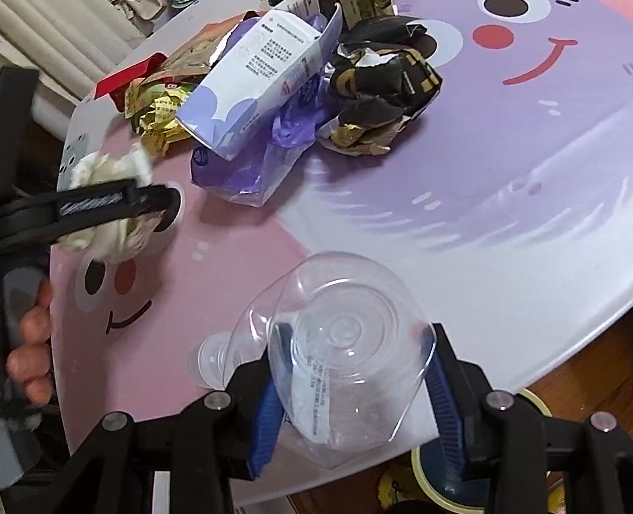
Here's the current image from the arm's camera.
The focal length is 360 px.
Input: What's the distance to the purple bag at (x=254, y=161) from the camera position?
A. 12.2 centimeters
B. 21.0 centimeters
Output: B
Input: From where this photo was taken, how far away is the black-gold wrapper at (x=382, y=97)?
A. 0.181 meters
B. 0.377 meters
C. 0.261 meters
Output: A
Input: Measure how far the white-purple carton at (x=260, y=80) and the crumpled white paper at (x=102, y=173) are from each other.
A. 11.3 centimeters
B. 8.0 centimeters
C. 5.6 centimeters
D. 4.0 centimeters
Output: A
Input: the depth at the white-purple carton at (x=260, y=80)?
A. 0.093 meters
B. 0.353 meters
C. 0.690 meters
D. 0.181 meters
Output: D
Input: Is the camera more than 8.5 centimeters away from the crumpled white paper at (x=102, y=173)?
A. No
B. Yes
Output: B
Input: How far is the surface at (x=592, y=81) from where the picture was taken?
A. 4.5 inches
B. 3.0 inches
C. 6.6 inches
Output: C
